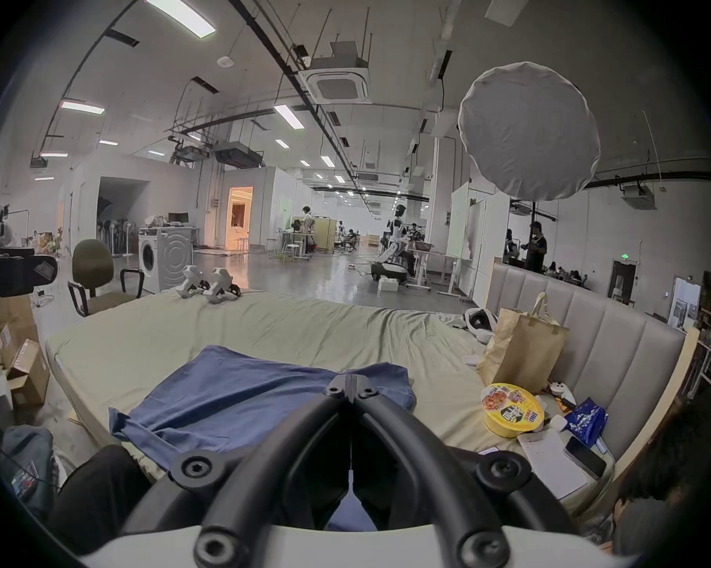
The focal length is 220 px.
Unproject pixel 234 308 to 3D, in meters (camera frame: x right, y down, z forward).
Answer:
(-0.585, 0.116, 0.970)

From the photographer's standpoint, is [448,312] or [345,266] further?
[345,266]

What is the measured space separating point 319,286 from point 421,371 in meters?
3.12

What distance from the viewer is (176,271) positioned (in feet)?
7.35

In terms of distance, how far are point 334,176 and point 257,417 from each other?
8.21 meters

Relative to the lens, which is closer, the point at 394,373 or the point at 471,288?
the point at 394,373

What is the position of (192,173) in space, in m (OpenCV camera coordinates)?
(-5.690, -3.908, 5.820)

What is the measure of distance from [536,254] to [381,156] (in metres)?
6.24

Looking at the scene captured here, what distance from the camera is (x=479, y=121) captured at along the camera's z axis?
874mm

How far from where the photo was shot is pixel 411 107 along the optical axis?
17.084ft

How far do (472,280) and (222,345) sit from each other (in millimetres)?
3843

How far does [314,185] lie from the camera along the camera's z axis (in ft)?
24.80

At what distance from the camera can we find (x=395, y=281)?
3.77 meters

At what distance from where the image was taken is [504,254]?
7.857 ft

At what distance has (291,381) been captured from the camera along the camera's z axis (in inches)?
21.13

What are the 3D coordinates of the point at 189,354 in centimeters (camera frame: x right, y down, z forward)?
(-51.7, 21.9, 54.4)

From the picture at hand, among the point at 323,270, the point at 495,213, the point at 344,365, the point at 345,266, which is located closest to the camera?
the point at 344,365

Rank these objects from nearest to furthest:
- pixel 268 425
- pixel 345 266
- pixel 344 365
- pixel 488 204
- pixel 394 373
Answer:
pixel 268 425
pixel 394 373
pixel 344 365
pixel 488 204
pixel 345 266

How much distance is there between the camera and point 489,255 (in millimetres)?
2899

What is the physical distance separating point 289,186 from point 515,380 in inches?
322.59

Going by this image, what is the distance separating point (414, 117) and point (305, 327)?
7345 mm

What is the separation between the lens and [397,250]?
4378 mm

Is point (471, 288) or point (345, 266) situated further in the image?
point (345, 266)
